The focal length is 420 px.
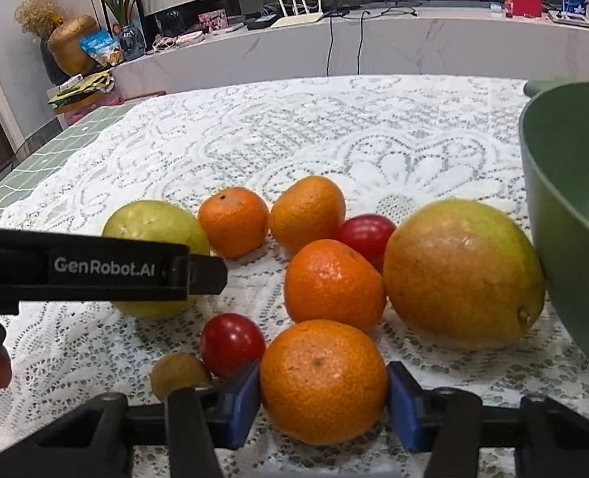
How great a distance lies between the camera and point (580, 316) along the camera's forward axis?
0.393ft

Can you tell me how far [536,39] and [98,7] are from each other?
2178 millimetres

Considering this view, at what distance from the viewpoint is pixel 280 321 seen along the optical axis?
0.210 metres

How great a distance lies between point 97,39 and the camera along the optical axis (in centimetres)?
191.0

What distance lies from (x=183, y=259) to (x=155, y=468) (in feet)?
0.316

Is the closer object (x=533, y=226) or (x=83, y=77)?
(x=533, y=226)

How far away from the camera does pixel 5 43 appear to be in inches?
77.76

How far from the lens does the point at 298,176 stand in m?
0.320

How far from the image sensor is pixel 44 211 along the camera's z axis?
39.3 centimetres

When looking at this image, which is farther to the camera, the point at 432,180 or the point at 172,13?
the point at 172,13

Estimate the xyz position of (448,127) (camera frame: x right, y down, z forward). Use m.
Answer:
(0.132, -0.099, 0.339)

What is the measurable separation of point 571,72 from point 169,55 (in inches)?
65.53

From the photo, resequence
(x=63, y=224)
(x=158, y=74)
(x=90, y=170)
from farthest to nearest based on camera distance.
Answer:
(x=158, y=74) → (x=90, y=170) → (x=63, y=224)

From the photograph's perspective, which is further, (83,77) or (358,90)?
(83,77)

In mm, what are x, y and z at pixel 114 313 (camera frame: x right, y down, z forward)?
(-113, 45, 243)

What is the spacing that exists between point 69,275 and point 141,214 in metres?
0.096

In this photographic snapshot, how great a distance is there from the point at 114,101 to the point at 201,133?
6.031 ft

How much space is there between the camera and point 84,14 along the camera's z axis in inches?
77.89

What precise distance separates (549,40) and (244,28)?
1.224m

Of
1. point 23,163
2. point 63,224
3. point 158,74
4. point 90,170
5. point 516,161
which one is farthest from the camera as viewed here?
point 158,74

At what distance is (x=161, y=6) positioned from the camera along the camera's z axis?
6.131 ft

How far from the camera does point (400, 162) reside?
302 millimetres

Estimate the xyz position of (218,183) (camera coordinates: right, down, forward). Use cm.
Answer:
(-6.3, -4.6, 34.0)
